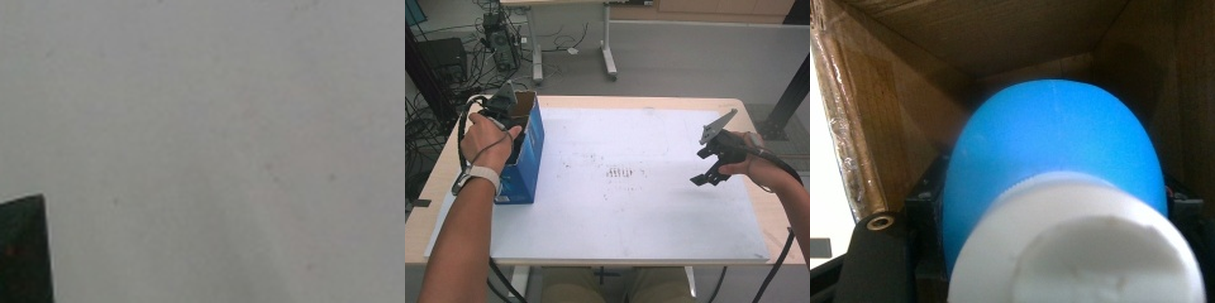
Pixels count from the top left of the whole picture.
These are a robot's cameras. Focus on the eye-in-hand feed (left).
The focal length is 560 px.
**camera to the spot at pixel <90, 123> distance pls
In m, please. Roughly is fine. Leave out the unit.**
0.22

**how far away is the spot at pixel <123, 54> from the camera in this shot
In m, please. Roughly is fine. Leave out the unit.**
0.22

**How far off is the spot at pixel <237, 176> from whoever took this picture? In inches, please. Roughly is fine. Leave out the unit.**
8

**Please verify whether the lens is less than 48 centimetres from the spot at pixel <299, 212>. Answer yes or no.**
yes

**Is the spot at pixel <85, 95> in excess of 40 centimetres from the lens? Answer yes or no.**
no

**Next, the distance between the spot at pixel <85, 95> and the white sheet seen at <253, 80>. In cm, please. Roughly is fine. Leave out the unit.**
7

